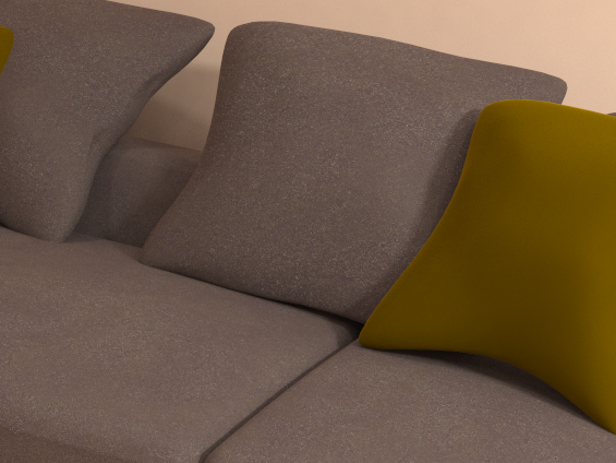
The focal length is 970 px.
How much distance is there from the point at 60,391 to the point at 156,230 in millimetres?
790

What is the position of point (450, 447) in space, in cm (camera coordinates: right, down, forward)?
(20, 30, 132)

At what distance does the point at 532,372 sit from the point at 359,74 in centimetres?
75

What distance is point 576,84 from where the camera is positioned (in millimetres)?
2409

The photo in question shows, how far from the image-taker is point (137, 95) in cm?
232

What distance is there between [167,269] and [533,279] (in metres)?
0.84

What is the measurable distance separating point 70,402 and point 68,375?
80 mm

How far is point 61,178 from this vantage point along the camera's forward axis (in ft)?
7.26

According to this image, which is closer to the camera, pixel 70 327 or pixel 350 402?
pixel 350 402

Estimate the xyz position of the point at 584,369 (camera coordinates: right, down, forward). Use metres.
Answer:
(0.43, 0.21, 1.46)

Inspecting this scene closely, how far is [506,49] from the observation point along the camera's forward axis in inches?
96.8

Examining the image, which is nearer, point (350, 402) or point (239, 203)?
point (350, 402)

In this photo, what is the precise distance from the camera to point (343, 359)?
168cm

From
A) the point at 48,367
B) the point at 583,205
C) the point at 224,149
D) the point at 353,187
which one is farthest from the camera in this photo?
the point at 224,149

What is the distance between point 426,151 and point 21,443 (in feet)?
3.13

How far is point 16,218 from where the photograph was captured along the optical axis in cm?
223

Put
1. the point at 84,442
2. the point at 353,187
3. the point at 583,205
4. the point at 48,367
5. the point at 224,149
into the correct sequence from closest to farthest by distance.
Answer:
the point at 84,442, the point at 48,367, the point at 583,205, the point at 353,187, the point at 224,149

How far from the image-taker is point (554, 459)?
1314mm

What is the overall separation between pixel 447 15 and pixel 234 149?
789 millimetres

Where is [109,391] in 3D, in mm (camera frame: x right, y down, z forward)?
(-276, 224, 1368)

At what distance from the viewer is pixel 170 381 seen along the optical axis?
1429 millimetres

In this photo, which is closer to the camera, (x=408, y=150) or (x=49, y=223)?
(x=408, y=150)

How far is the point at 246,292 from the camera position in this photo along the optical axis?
1.98 metres
